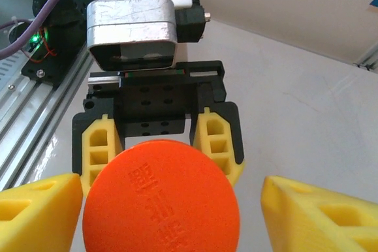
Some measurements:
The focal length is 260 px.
How far across, left or right, is the round embossed cap at (160, 200) from the jaws, in mm? Tell me briefly. 4 millimetres left, more or less.
